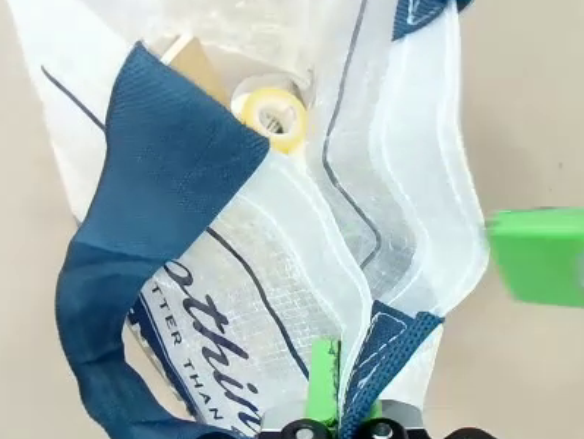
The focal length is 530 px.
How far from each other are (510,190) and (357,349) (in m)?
0.349

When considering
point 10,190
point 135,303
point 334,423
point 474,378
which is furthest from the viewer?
point 474,378

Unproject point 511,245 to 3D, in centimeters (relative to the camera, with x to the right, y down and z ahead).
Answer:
(4.4, 0.5, 9.9)

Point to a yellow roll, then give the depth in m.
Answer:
(267, 111), 0.382 m

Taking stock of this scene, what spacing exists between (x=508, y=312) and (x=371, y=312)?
350 mm

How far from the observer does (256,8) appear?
0.375 meters

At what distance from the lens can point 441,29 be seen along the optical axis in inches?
4.32

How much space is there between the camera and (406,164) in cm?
12.5

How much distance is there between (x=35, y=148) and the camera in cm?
36.0

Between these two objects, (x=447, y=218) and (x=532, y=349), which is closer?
(x=447, y=218)

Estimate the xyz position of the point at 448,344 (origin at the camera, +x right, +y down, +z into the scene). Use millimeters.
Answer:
(131, 105, 424)

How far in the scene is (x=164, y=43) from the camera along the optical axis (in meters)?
0.361

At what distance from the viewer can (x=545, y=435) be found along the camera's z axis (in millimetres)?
449

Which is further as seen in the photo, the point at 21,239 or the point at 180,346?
the point at 21,239

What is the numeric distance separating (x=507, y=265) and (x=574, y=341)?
0.428 meters

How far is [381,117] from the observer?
127 millimetres

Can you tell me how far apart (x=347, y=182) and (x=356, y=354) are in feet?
0.150

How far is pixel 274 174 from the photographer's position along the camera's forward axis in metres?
0.126
